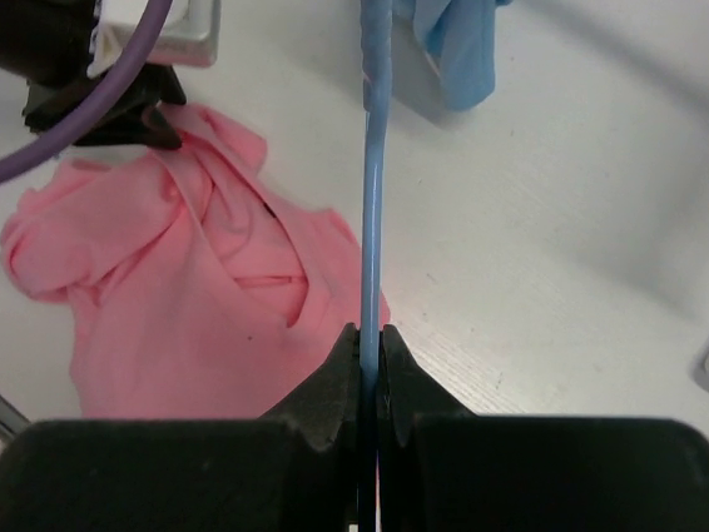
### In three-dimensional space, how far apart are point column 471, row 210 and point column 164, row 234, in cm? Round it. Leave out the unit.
24

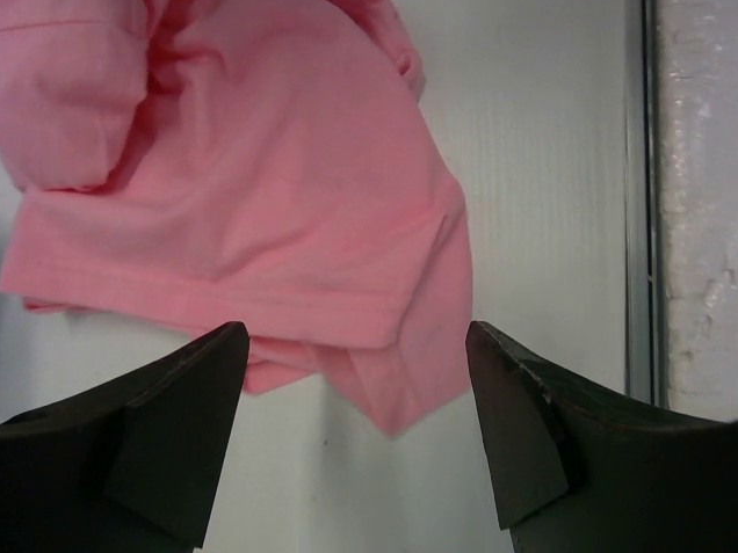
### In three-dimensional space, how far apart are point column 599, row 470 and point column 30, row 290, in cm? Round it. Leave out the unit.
27

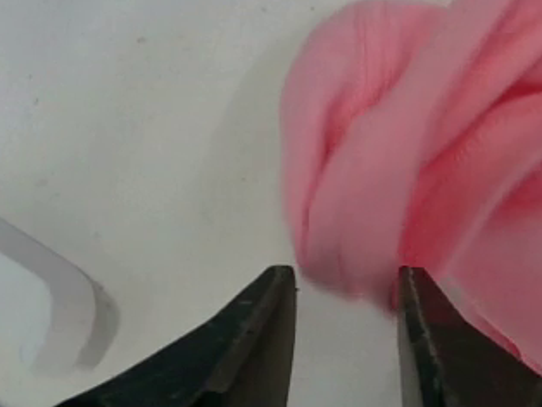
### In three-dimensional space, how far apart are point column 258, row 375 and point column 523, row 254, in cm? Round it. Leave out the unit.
9

